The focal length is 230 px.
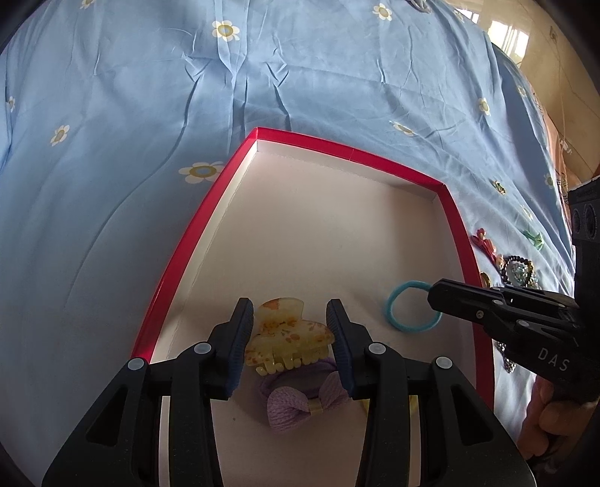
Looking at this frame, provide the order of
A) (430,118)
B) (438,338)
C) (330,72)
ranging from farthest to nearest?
1. (430,118)
2. (330,72)
3. (438,338)

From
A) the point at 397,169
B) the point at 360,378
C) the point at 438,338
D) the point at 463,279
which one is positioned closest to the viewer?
the point at 360,378

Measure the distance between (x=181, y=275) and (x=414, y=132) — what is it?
0.40 m

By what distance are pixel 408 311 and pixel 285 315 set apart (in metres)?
0.09

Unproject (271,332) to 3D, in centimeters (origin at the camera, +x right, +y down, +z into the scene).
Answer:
(-0.8, 4.1, 10.5)

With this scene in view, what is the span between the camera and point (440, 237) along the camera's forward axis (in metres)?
0.19

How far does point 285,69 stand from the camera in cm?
29.0

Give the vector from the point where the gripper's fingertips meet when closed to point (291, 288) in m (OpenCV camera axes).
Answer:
(0.002, -0.008, 0.012)

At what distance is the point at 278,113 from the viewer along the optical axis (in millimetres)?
261

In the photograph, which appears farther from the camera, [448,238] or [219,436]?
[448,238]

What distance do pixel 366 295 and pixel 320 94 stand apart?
1.034ft

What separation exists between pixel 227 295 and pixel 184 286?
0.088ft

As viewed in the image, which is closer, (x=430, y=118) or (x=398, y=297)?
(x=398, y=297)

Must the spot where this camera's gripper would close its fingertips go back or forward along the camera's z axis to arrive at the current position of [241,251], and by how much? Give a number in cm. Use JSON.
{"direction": "forward", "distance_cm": 2.2}

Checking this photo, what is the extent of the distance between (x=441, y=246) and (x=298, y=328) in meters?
0.17

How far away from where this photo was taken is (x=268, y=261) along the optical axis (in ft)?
0.50

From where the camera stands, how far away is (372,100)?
1.061 ft

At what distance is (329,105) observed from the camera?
0.30 meters

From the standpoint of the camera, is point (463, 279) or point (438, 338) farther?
point (463, 279)

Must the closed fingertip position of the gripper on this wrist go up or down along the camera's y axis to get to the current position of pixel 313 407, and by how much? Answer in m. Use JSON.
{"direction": "down", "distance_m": 0.045}

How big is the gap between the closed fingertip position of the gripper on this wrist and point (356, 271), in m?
0.06

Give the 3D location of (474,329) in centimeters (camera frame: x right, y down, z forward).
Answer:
(14.0, 6.3, 12.4)

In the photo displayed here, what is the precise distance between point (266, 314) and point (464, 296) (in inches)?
4.50

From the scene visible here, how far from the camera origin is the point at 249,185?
0.621ft

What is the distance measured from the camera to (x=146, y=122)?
247mm

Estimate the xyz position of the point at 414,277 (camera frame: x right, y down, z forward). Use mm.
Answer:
(98, 24, 161)

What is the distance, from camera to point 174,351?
10.7 centimetres
